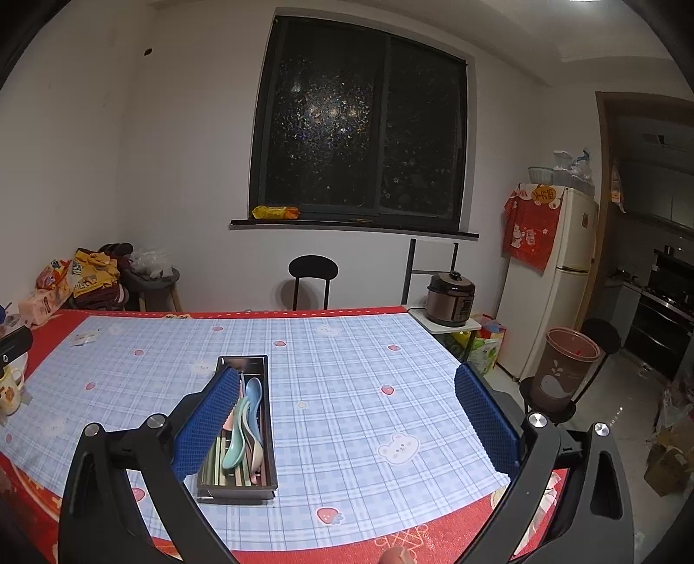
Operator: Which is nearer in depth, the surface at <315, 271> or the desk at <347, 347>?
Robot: The nearer one is the desk at <347, 347>.
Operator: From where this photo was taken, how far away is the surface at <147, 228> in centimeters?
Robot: Looks like 115 centimeters.
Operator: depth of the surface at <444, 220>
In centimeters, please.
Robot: Roughly 175 centimeters from the viewpoint.
